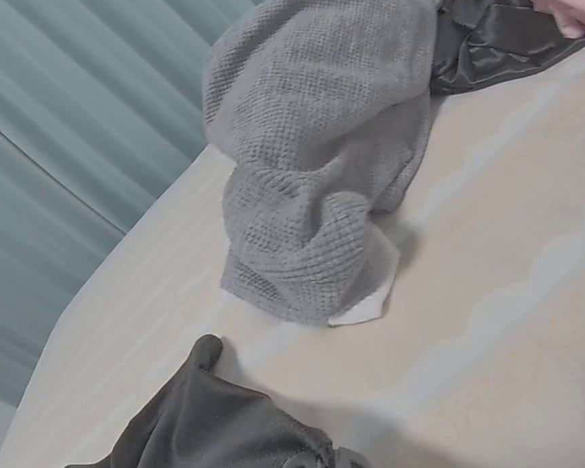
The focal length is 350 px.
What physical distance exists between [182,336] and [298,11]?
0.24 meters

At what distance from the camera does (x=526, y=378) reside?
83mm

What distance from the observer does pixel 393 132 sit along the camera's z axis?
7.88 inches

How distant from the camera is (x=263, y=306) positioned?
0.559 feet

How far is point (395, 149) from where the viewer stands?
0.651 ft

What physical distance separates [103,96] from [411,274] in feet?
4.60

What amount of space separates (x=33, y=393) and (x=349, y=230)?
3.116ft

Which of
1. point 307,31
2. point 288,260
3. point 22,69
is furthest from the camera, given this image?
point 22,69

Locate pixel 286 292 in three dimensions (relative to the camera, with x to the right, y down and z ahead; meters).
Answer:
(-0.003, 0.026, 0.154)

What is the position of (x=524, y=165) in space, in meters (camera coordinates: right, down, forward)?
(0.104, -0.033, 0.139)

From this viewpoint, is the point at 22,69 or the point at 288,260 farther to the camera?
the point at 22,69

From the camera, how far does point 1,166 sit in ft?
4.01

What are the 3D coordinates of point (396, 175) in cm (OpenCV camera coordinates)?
(5.8, -3.4, 19.3)

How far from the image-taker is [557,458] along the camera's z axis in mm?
63

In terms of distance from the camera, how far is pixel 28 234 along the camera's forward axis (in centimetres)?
137.2

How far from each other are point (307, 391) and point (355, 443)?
3.6 centimetres

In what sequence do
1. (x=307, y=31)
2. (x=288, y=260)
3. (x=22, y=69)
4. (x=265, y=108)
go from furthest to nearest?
(x=22, y=69)
(x=307, y=31)
(x=265, y=108)
(x=288, y=260)

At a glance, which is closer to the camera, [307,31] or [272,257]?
[272,257]

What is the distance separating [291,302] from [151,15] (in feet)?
4.38

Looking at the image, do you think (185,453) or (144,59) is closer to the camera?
(185,453)

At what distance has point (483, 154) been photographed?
16.4cm

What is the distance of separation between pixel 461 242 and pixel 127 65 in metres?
1.37

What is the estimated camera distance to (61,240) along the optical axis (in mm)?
1413
